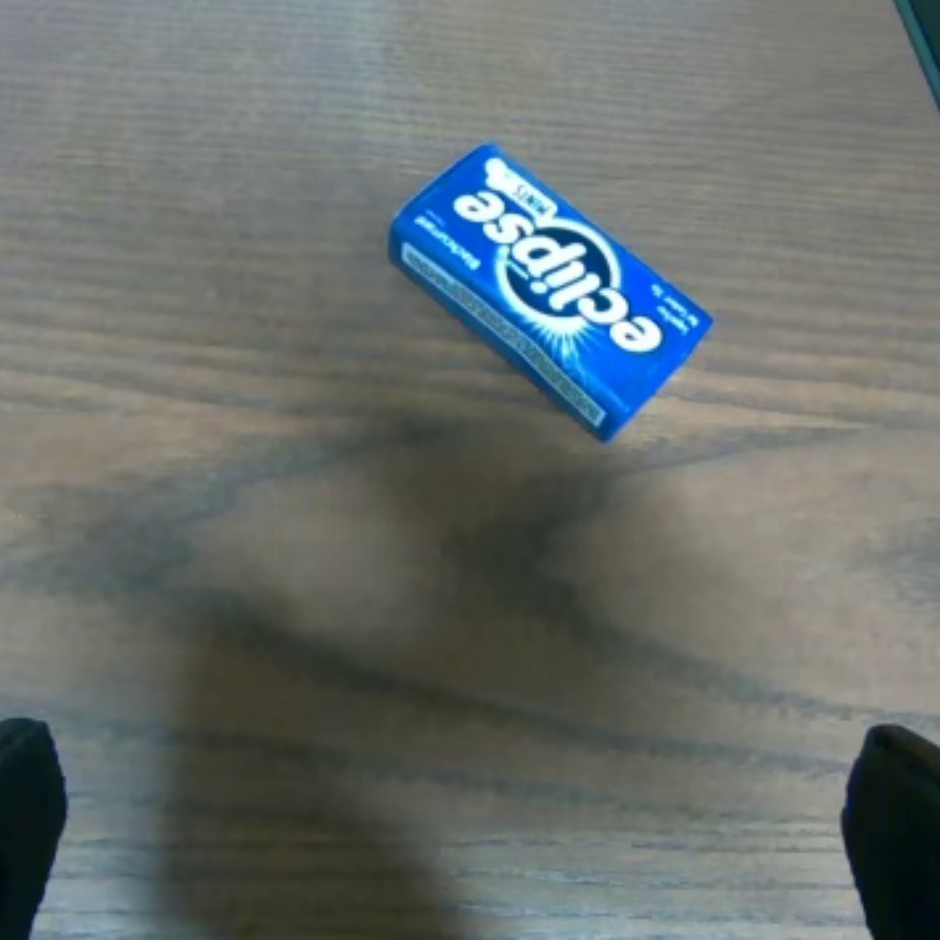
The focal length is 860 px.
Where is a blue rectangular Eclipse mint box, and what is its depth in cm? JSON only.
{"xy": [537, 281], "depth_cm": 20.9}
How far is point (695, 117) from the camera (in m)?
0.261
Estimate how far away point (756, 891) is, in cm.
18.5
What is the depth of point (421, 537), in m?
0.208
